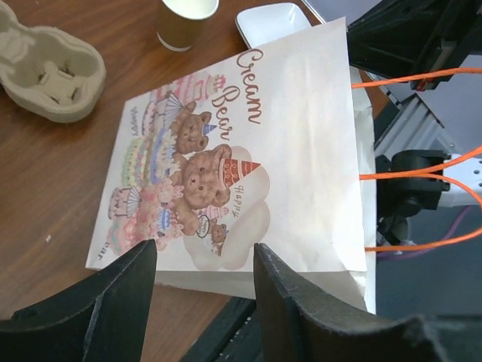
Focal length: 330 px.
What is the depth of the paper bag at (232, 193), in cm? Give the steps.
Physical size ≈ 22.4 cm
Endpoints: (224, 293), (244, 52)
Size in the image = sqrt((244 - 224)^2 + (293 - 52)^2) = 242 px
Distance from the camera = focal length * physical size / size in the image = 330 * 22.4 / 242 = 30.5 cm
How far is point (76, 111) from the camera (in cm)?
39.0
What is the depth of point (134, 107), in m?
0.415
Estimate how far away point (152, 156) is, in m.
0.353
